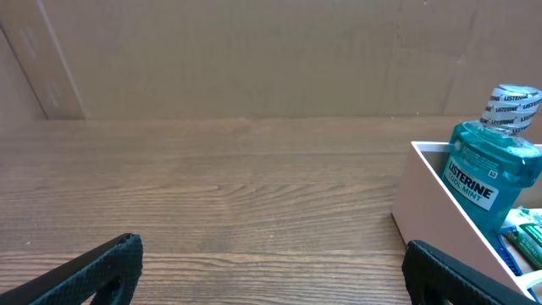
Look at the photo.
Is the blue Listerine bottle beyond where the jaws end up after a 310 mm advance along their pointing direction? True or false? False.
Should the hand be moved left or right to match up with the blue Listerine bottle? right
